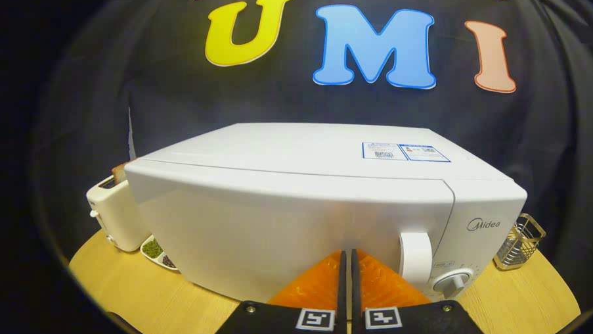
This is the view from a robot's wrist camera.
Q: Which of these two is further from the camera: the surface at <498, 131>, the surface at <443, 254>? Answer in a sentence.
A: Looking at the surface at <498, 131> and the surface at <443, 254>, the one further back is the surface at <498, 131>.
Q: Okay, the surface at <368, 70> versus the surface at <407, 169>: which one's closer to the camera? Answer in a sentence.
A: Of the surface at <368, 70> and the surface at <407, 169>, nearest the camera position is the surface at <407, 169>.
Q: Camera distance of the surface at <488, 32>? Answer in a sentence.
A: In camera coordinates, the surface at <488, 32> has a depth of 30.8 cm.
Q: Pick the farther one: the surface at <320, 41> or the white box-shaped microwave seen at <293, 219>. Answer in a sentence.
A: Of the surface at <320, 41> and the white box-shaped microwave seen at <293, 219>, the camera is farther from the surface at <320, 41>.
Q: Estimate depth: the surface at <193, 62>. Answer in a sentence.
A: The range from the camera to the surface at <193, 62> is 58.9 cm.
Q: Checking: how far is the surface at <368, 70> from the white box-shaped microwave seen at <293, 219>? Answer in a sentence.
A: The actual distance between the surface at <368, 70> and the white box-shaped microwave seen at <293, 219> is close to 50.8 cm.
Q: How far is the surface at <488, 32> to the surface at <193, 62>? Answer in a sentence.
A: The distance of the surface at <488, 32> from the surface at <193, 62> is about 94.6 cm.
